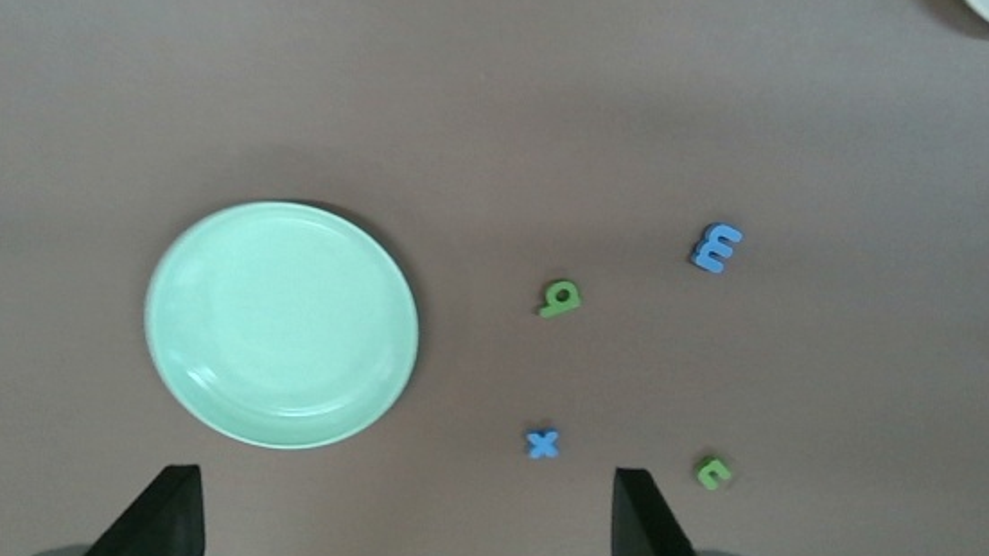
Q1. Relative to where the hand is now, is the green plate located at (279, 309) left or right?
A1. Left

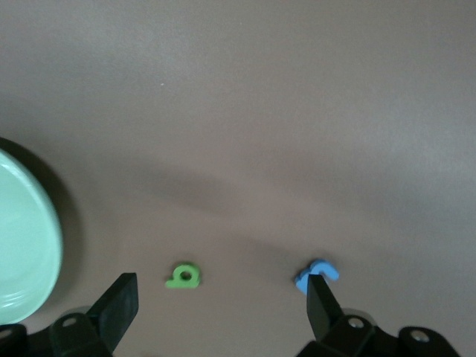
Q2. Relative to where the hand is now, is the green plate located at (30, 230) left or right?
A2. Left

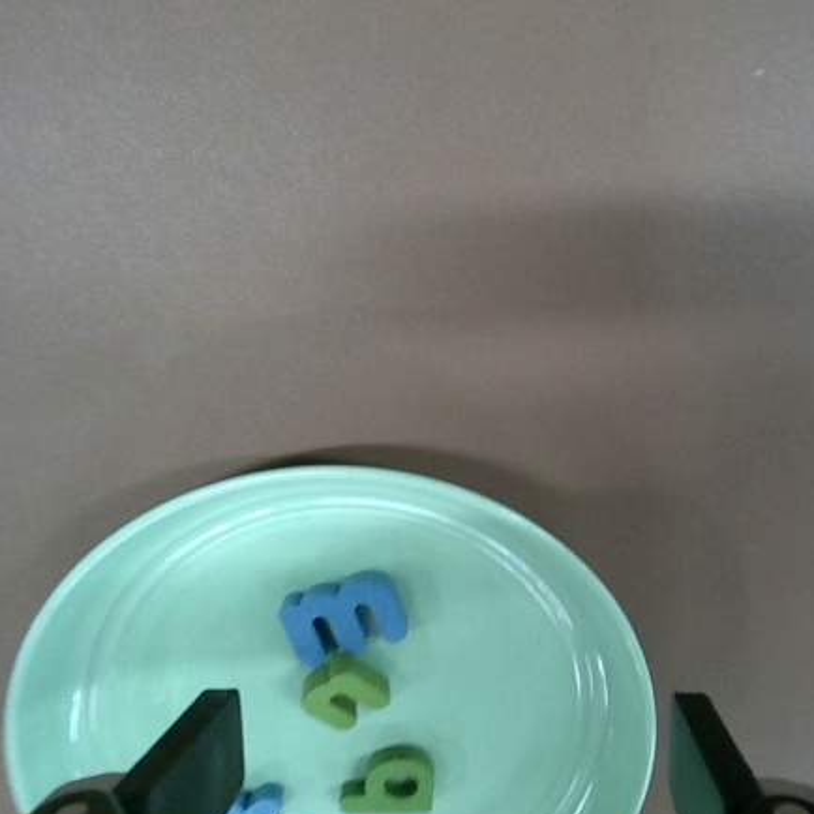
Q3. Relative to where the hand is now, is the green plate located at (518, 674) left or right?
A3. Right

